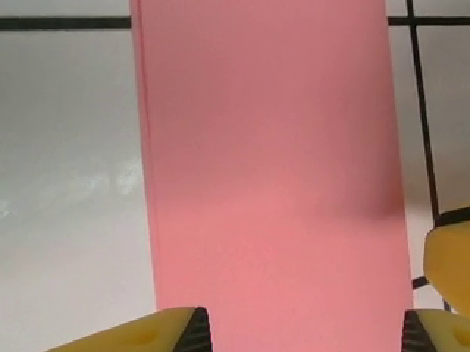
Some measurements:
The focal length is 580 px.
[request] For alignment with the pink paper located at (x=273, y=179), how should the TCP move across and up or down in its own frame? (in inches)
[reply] 0.4 left / 1.1 down
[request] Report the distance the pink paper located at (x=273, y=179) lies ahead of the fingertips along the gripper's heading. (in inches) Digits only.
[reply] 3.6
